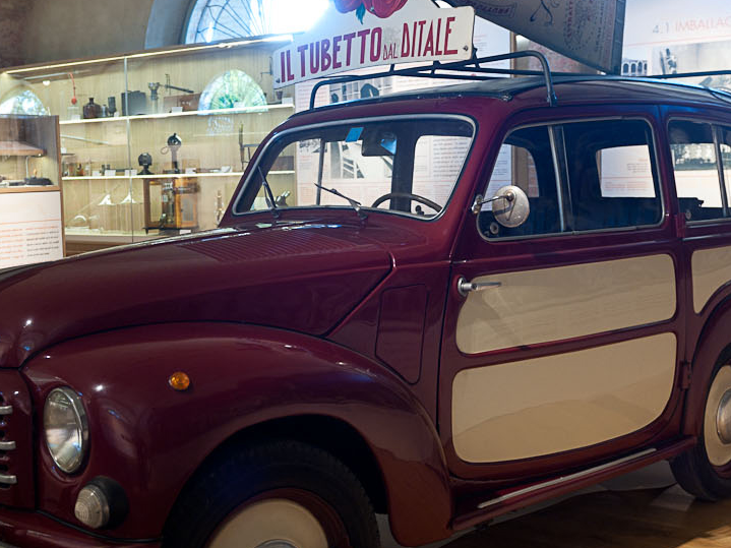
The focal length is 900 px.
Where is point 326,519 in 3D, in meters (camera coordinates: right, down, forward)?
(-0.10, 0.64, 2.36)

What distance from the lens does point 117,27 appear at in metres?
11.2

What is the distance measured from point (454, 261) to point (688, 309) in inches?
47.8

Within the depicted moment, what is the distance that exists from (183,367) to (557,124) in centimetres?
166

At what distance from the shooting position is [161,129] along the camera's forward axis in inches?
387

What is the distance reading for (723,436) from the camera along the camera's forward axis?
12.6 ft

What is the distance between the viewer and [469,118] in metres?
3.00

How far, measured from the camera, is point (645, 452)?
3.38 m

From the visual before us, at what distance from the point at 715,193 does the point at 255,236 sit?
2.03 m

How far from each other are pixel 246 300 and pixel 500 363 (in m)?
0.91

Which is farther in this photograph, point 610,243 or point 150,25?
point 150,25

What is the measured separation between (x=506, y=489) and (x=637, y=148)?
5.19 feet

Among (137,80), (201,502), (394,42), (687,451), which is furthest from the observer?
(137,80)

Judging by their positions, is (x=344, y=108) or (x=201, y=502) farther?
(x=344, y=108)

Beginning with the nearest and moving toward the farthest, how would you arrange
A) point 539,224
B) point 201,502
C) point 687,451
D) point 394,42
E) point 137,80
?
1. point 201,502
2. point 539,224
3. point 687,451
4. point 394,42
5. point 137,80

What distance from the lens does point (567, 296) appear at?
10.0 feet

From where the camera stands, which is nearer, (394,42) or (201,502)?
(201,502)

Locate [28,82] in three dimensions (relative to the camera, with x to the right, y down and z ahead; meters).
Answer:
(-4.43, -2.52, 11.34)

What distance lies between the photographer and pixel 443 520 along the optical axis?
8.62ft

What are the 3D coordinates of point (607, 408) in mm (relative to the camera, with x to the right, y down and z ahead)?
(824, 461, 3213)

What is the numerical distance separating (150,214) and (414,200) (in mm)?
7299

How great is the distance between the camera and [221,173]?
9303 millimetres

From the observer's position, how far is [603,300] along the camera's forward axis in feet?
10.4
